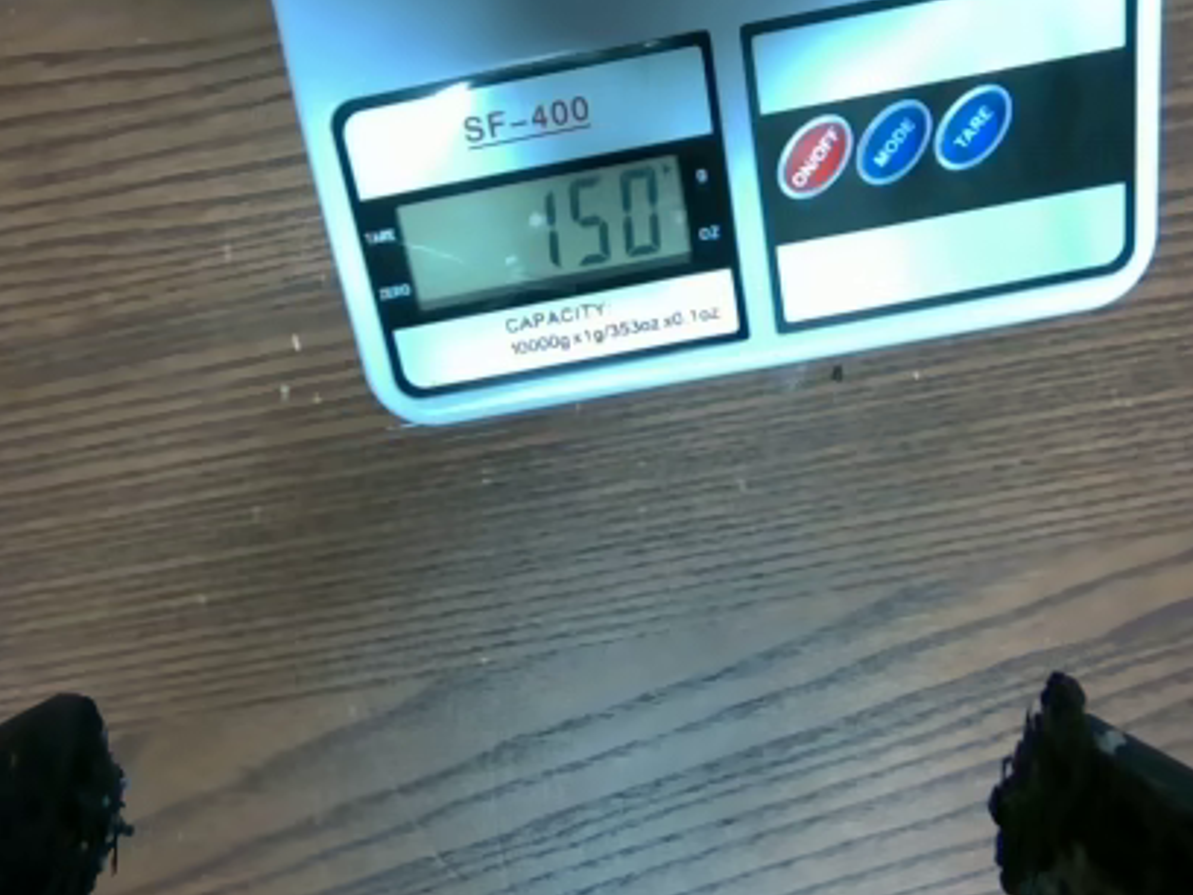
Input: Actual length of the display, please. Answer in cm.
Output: 5.2 cm
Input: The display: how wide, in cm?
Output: 1.9 cm
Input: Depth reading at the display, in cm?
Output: 17.5 cm
